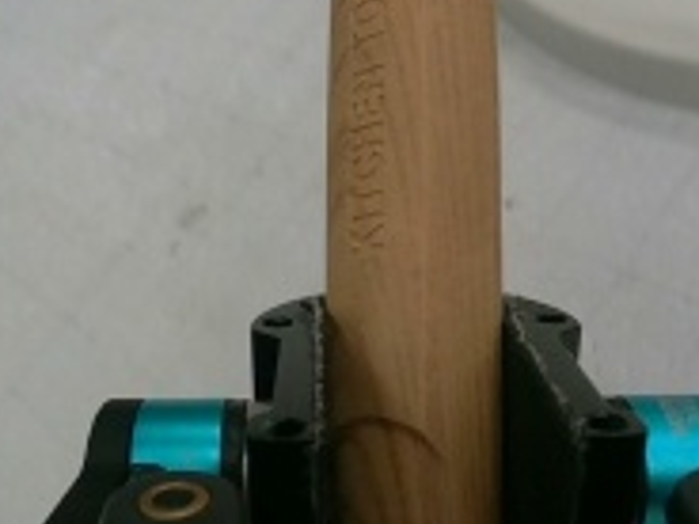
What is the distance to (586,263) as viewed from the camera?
0.167 meters

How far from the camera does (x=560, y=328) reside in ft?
0.315

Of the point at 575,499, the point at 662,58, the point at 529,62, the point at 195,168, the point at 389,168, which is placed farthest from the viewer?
the point at 195,168

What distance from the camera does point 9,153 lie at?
265 mm

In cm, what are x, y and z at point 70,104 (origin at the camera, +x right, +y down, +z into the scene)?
(-9.0, -5.0, 26.7)

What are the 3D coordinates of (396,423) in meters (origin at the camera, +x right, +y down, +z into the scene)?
(0.005, 0.018, 0.092)

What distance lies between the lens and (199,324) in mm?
198

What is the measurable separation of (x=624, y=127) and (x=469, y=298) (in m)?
0.102

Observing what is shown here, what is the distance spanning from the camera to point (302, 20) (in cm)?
24.4

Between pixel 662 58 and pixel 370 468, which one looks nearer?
pixel 370 468

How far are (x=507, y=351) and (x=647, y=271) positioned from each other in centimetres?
7.6

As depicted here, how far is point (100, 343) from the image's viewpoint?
0.206 metres

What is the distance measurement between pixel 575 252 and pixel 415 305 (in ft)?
0.276

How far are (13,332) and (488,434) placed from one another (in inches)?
6.50

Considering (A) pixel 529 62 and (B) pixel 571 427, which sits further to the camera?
(A) pixel 529 62

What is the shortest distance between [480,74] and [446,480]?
5.0cm

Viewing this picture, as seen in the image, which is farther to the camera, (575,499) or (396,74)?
(396,74)

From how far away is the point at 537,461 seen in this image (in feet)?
0.276

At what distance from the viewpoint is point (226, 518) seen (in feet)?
0.210

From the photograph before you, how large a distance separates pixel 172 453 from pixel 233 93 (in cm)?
17.2

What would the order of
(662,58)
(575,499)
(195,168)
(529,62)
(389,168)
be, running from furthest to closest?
(195,168)
(529,62)
(662,58)
(389,168)
(575,499)

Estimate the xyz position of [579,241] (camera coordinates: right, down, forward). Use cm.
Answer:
(4.7, -0.4, 17.1)

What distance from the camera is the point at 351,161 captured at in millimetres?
103
